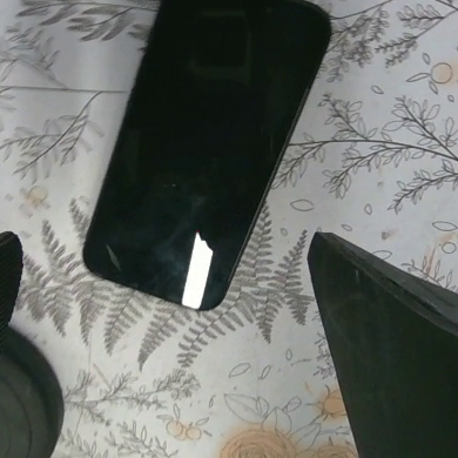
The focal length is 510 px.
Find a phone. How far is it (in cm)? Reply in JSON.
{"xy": [238, 40], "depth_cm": 21.2}
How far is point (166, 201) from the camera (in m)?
0.233
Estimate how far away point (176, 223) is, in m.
0.234
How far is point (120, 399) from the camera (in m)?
0.268
